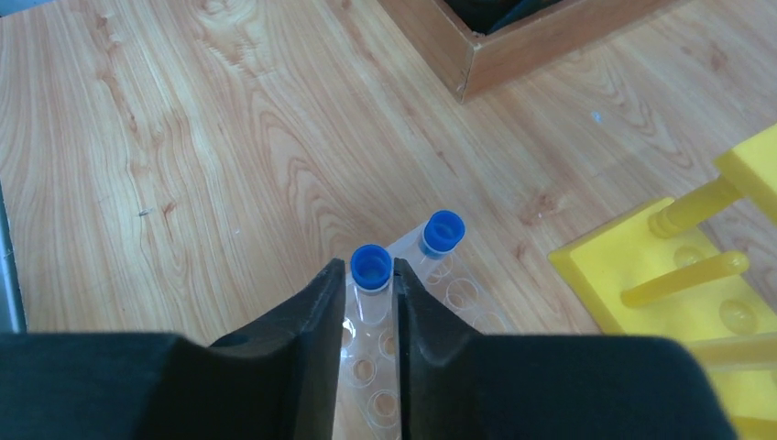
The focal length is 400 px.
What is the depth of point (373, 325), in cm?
20.6
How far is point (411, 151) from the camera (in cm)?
24.8
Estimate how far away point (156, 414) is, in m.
0.034
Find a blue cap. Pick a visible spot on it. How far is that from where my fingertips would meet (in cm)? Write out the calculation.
Where the fingertips would meet: at (369, 269), depth ~ 14.9 cm
Blue cap: at (370, 260), depth ~ 12.9 cm
Forward = object depth - fingertip depth = 12.9 - 14.9 = -2.0 cm
Right of the fingertips ~ 0.1 cm
Down from the fingertips ~ -0.5 cm
Total distance = sqrt(forward**2 + right**2 + down**2) = sqrt((-2.0)**2 + 0.1**2 + (-0.5)**2) = 2.1 cm
